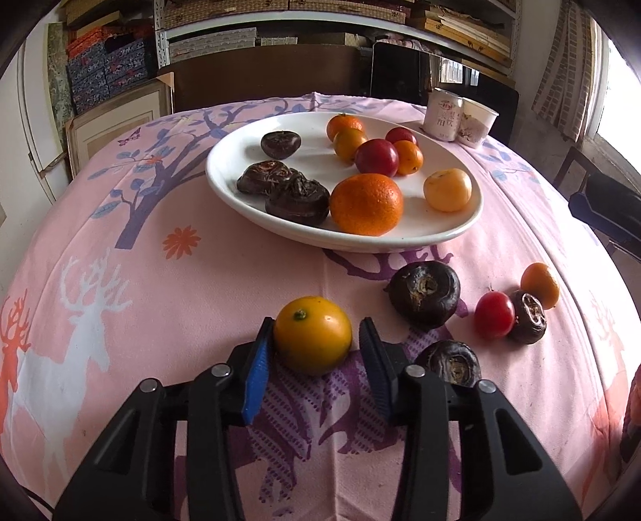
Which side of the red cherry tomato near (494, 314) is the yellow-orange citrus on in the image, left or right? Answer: left
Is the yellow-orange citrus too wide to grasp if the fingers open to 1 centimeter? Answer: yes
